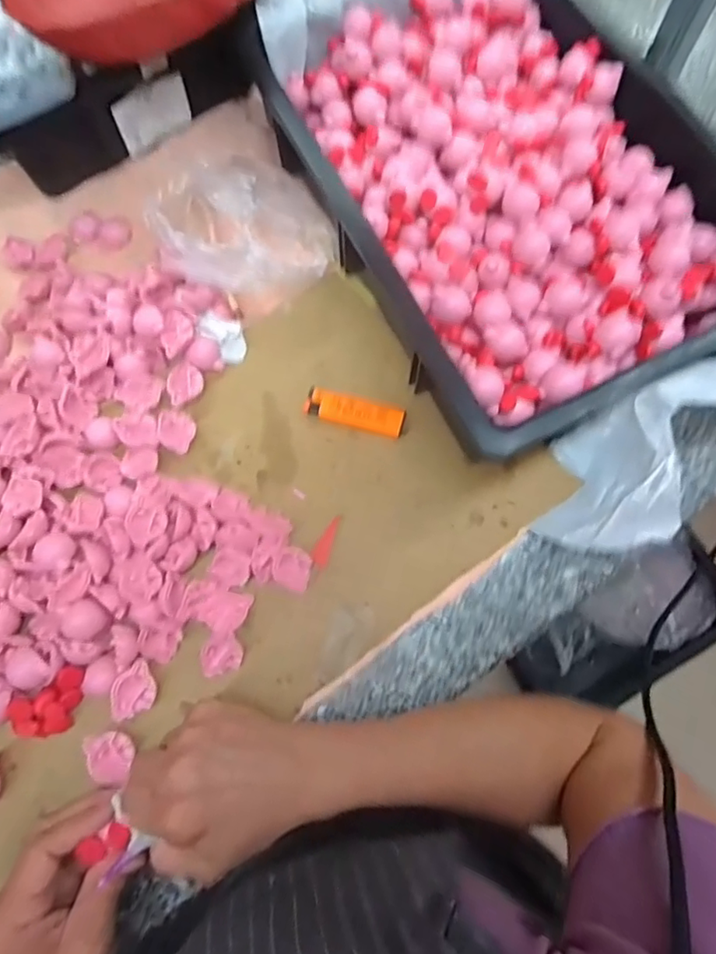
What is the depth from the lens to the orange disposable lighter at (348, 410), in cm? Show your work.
Opposite edges: (307, 399), (404, 424)
True size across the line of sight ≈ 8.0 cm
Size in the image = √((404 - 307)² + (424 - 399)²) = 100 px
Focal length ≈ 570 px
Distance = focal length × true size / size in the image = 570 × 8.0 / 100 = 45.6 cm
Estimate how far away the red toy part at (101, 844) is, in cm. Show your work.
Opposite edges: (76, 864), (129, 828)
True size across the line of sight ≈ 3.8 cm
Size in the image = √((129 - 76)² + (864 - 828)²) = 64 px
Distance = focal length × true size / size in the image = 570 × 3.8 / 64 = 33.8 cm
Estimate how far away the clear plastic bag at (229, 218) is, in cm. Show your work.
Opposite edges: (149, 226), (332, 226)
True size across the line of sight ≈ 15.6 cm
Size in the image = 332 - 149 = 183 px
Distance = focal length × true size / size in the image = 570 × 15.6 / 183 = 48.6 cm
